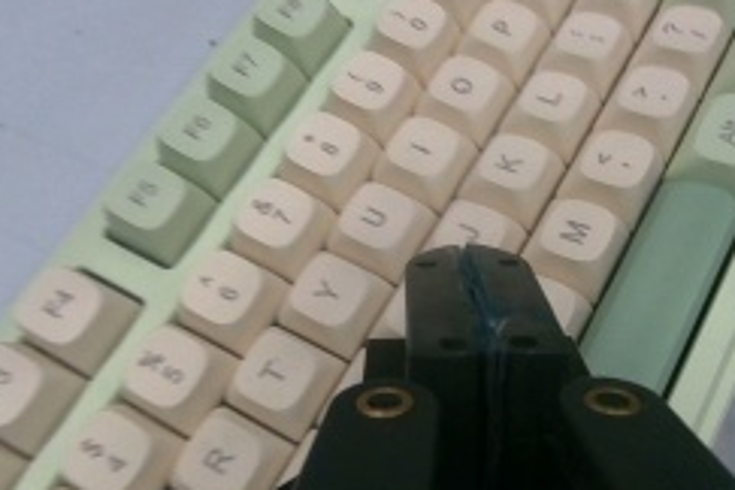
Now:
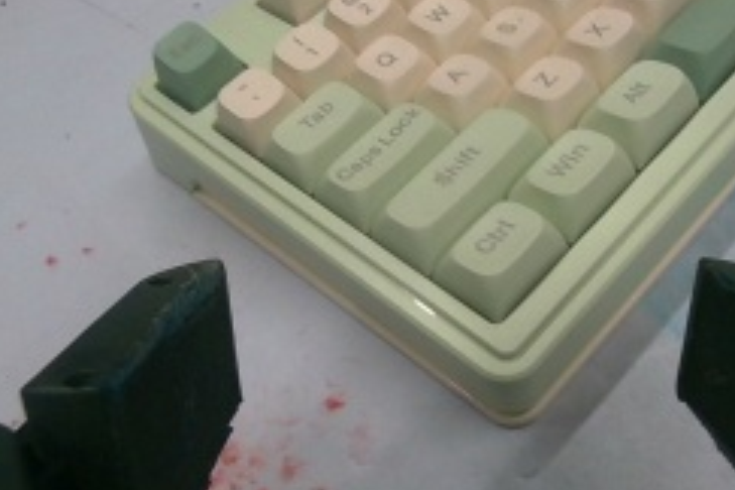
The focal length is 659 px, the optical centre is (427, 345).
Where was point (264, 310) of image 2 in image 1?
out of view
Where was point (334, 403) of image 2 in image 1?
out of view
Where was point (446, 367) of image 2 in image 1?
out of view
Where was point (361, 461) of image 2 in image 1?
out of view
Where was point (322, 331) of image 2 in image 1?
out of view
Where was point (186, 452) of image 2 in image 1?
on the gripper
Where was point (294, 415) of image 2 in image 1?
out of view
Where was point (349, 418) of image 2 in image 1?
out of view
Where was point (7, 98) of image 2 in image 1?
out of view
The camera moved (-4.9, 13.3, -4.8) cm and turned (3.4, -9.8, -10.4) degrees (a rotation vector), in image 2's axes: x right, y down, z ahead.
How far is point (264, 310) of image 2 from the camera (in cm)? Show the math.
Match in image 1: out of view, so can't triangulate
Depth by eye ≈ 17.1 cm
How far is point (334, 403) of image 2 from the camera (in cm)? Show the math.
Match in image 1: out of view, so can't triangulate
Depth by eye ≈ 15.3 cm
